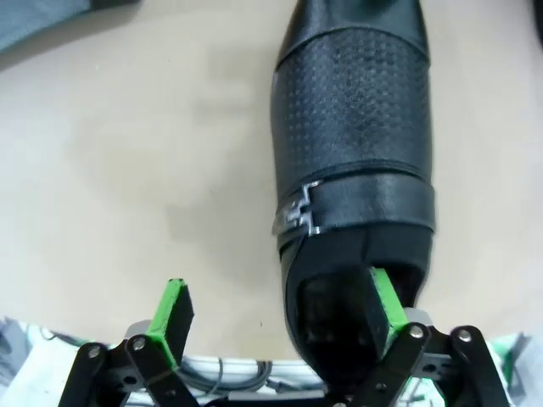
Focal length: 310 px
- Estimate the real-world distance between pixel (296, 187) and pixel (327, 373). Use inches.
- 4.0 inches.
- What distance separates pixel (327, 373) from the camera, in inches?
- 5.9 inches.
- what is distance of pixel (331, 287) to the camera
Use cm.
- 14.1 centimetres.
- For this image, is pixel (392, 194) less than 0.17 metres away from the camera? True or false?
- True.
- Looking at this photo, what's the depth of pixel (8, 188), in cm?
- 22.6 centimetres.
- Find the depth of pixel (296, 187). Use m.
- 0.146 metres.
